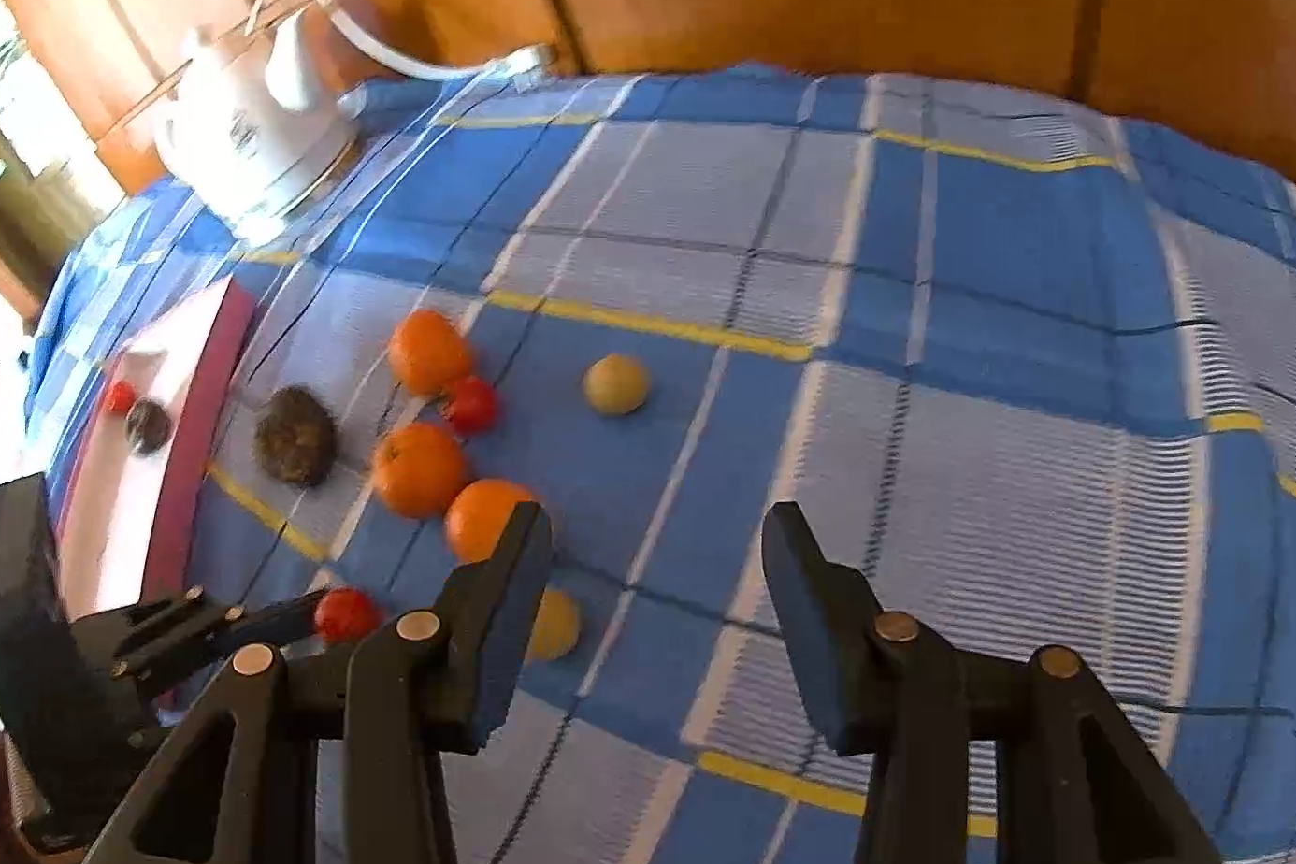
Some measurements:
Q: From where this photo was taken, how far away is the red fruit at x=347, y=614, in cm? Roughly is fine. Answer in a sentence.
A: The distance between the lens and the red fruit at x=347, y=614 is 18 cm.
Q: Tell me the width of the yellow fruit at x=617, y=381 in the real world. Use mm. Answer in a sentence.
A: To fit around the yellow fruit at x=617, y=381, the fingers should spread 26 mm.
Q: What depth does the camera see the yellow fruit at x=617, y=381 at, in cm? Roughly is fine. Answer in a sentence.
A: From where the picture was taken, the yellow fruit at x=617, y=381 is about 22 cm away.
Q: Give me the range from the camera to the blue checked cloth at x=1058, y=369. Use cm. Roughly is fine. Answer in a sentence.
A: The blue checked cloth at x=1058, y=369 lies at roughly 19 cm from the camera.
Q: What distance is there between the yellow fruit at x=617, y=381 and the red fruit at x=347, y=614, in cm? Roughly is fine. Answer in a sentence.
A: The segment joining the yellow fruit at x=617, y=381 and the red fruit at x=347, y=614 has a length of 14 cm.
